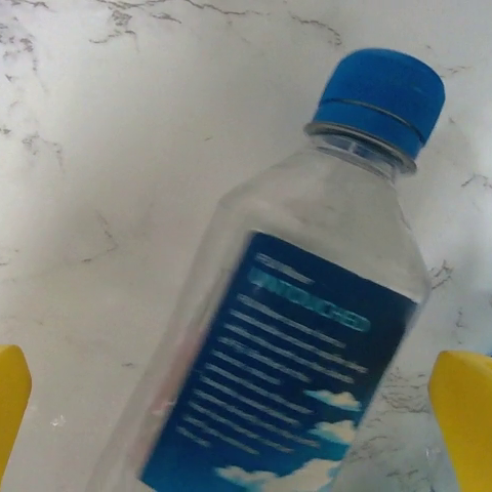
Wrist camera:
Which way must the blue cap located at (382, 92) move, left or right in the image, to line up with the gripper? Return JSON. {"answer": "left"}
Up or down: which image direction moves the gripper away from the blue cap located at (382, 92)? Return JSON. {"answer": "down"}
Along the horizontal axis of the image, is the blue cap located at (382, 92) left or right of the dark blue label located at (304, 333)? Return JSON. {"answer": "right"}
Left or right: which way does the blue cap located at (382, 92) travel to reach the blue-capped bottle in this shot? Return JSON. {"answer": "left"}
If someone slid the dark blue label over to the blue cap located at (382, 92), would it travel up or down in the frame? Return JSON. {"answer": "up"}
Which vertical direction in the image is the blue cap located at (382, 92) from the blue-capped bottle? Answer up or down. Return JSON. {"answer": "up"}
